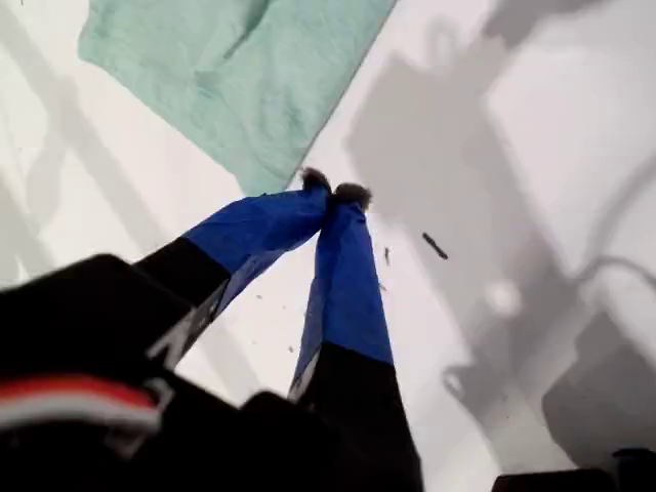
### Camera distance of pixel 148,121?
344 millimetres

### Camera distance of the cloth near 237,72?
269 millimetres

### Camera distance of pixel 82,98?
378 millimetres

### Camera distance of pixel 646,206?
195 millimetres

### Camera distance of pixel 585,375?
221 millimetres

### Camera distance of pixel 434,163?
237 millimetres

